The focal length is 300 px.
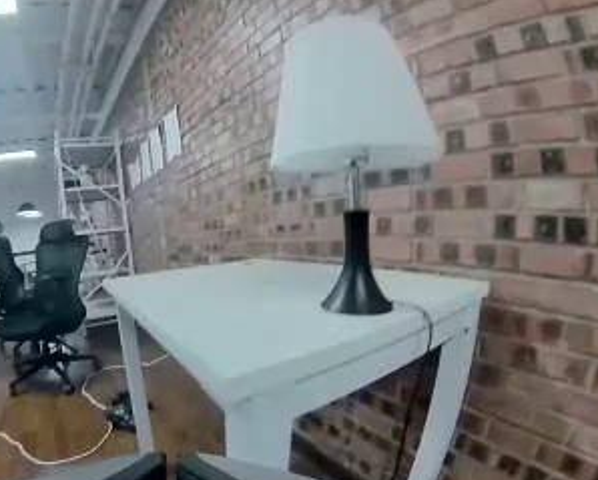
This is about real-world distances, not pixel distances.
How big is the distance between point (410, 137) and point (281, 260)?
825 millimetres

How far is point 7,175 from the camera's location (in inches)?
138.17

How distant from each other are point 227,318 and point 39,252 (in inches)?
83.72

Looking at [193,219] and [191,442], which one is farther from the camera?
[193,219]

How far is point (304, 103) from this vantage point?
368 mm

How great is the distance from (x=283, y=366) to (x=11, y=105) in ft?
15.252

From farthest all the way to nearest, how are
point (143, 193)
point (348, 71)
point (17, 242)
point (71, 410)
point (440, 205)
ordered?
point (17, 242) → point (143, 193) → point (71, 410) → point (440, 205) → point (348, 71)

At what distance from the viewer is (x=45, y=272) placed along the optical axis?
1586mm

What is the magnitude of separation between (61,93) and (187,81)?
7.140 ft

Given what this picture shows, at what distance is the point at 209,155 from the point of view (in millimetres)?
1420

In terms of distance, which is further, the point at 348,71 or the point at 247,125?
the point at 247,125

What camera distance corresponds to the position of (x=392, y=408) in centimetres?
79.9

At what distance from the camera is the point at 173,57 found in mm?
1601

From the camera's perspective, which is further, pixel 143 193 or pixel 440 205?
pixel 143 193

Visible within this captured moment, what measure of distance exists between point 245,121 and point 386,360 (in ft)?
3.520

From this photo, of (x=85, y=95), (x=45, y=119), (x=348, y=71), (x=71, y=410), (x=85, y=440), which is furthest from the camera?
(x=45, y=119)

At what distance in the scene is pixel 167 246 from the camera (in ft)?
6.284

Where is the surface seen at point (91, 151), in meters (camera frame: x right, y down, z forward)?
(-1.921, -0.978, 2.501)

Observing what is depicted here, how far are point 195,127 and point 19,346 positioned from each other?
2.263m

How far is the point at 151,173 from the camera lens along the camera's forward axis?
201.6 cm

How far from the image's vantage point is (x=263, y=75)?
1.102 meters

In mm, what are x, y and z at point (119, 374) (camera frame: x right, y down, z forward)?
(-1101, 853, 1554)

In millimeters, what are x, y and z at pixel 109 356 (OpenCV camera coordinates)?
(-1356, 848, 1804)
